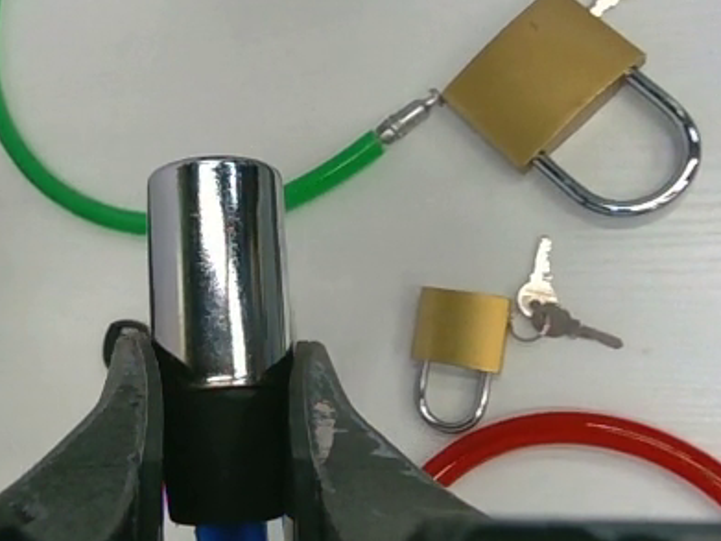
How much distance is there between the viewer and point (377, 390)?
1.163 feet

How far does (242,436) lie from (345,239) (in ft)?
0.913

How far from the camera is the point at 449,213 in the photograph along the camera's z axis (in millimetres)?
360

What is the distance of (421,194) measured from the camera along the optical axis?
0.365 m

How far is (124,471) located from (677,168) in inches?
11.84

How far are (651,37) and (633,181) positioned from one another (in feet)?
0.205

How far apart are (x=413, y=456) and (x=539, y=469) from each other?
0.164 feet

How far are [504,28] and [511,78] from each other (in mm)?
23

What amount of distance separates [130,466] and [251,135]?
0.327 meters

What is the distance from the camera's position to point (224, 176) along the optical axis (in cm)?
13.1

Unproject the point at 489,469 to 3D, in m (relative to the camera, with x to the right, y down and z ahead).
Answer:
(0.050, 0.080, 0.334)

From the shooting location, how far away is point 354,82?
1.265 feet

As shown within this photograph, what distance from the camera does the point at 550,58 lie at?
34.3 centimetres

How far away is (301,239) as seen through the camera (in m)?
0.378

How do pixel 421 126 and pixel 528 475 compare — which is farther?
pixel 421 126

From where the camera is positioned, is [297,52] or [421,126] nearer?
[421,126]

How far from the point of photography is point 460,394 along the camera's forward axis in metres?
0.343

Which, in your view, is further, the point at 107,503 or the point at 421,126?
the point at 421,126

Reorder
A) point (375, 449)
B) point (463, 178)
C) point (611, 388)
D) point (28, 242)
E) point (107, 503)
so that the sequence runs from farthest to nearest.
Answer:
point (28, 242), point (463, 178), point (611, 388), point (375, 449), point (107, 503)

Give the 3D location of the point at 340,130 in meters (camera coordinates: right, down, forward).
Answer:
(-0.011, -0.067, 0.383)

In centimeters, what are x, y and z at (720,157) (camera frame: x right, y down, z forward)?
(13.9, -4.4, 33.3)

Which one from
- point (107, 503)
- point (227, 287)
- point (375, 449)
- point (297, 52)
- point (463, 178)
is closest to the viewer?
point (107, 503)

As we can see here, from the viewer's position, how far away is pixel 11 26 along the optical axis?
18.27 inches
